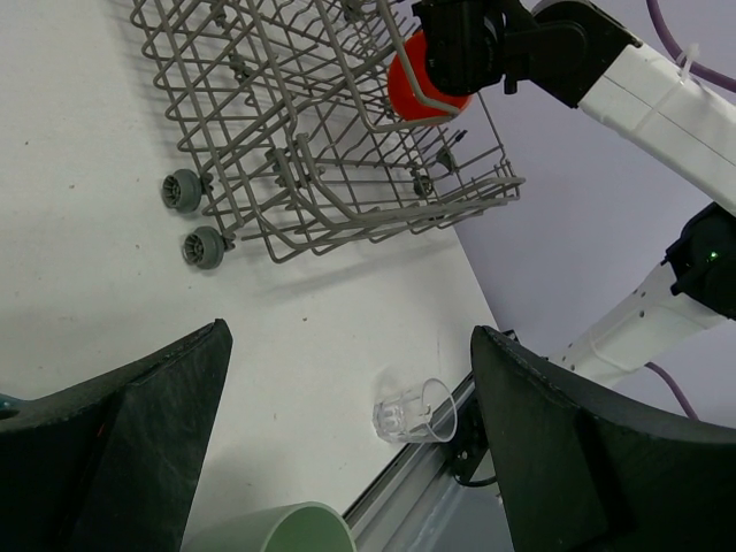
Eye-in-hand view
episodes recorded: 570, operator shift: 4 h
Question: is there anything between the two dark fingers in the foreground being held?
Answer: no, the gripper isn't holding anything.

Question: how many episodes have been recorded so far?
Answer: 570 episodes

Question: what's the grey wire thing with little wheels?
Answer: a dishwasher rack

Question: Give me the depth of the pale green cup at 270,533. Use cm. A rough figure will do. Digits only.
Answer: 23

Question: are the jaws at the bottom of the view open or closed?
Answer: the gripper is open.

